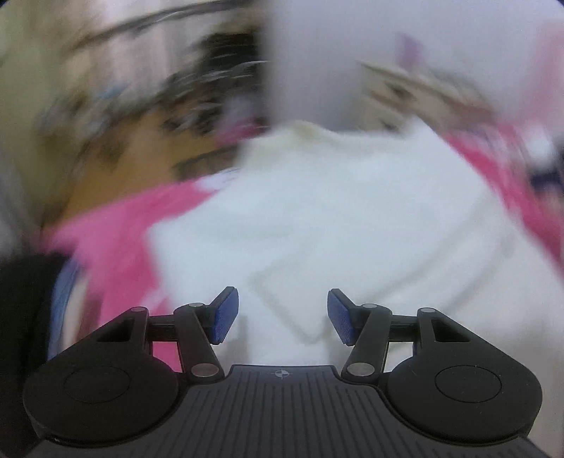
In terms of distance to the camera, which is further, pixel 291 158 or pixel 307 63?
pixel 307 63

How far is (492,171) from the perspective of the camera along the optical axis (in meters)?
0.400

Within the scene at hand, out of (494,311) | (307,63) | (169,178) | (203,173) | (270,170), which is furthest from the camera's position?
(169,178)

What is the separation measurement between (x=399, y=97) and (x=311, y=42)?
489mm

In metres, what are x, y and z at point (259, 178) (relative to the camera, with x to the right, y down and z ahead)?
(-0.029, -0.067, 0.316)

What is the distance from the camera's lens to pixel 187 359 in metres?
0.065

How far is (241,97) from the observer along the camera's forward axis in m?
1.371

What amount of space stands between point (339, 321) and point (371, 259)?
129 mm

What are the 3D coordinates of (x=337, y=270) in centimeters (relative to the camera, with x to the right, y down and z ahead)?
(4.6, 3.0, 21.9)

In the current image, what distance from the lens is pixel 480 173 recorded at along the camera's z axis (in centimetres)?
39.4

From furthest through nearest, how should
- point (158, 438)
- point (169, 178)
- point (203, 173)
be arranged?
point (169, 178) > point (203, 173) > point (158, 438)

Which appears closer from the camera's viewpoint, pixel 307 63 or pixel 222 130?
pixel 307 63

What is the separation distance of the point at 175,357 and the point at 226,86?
1585mm

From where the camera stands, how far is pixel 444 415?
4.0cm

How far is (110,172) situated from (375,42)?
1733 millimetres

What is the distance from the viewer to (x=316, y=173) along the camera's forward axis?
33.1 centimetres

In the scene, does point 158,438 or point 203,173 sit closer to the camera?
point 158,438

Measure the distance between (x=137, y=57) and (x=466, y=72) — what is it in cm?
266.1

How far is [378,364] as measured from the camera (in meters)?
0.063

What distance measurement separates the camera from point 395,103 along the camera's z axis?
37.66 inches

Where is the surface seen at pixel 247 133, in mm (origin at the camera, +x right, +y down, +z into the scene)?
(-194, -543, 1356)

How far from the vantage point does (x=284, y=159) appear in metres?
0.332

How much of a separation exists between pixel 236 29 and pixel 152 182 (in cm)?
98.5
